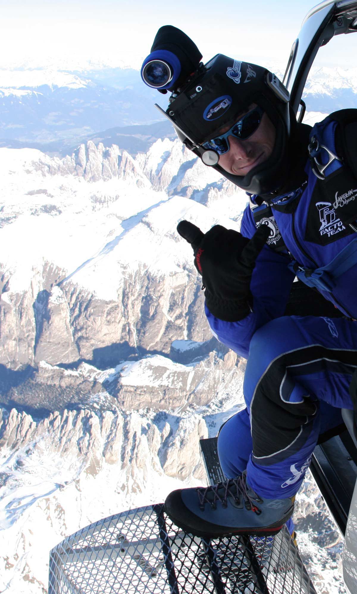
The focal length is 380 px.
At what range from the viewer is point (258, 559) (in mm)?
1777

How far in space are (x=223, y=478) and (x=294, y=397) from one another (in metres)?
1.14

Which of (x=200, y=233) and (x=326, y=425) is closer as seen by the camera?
(x=200, y=233)

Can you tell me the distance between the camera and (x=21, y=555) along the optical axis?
68.3m

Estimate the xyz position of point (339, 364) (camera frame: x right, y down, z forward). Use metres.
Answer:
(0.68, 0.28, 1.59)

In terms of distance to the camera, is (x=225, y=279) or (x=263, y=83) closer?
(x=225, y=279)

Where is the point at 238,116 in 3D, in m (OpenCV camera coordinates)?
(0.29, -0.87, 1.81)

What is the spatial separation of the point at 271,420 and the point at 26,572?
85129mm

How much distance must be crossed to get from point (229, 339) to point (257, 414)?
39cm

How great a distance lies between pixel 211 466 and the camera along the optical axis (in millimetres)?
2557

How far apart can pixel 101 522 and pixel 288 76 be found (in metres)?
3.39

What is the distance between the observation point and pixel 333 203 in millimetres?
1621

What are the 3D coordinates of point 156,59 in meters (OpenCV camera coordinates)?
(-0.11, -1.13, 1.80)

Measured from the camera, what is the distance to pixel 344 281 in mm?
1675

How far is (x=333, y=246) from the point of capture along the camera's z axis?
1677 mm

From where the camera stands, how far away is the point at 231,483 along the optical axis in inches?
79.2

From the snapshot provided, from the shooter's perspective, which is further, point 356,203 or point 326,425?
point 326,425

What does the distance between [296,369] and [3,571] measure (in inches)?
3373

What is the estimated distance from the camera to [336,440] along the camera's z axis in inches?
89.2

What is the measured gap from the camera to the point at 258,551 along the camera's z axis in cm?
182

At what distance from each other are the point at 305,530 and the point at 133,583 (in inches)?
2711
